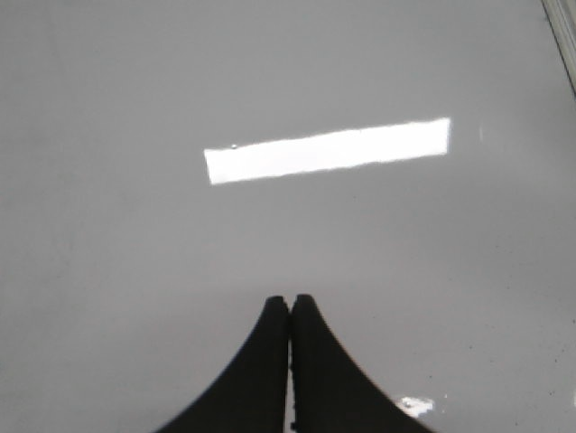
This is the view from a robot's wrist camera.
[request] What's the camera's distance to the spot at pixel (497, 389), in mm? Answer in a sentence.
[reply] The depth of the spot at pixel (497, 389) is 198 millimetres.
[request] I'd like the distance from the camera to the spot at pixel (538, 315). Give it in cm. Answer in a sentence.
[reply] In camera coordinates, the spot at pixel (538, 315) has a depth of 20.8 centimetres.
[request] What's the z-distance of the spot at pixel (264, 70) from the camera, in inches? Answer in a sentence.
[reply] The depth of the spot at pixel (264, 70) is 10.4 inches.
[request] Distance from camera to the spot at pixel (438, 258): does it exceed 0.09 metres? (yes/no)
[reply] yes
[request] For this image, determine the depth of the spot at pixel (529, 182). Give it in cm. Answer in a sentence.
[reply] The distance from the camera to the spot at pixel (529, 182) is 23.0 centimetres.
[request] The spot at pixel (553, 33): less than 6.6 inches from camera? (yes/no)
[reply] no
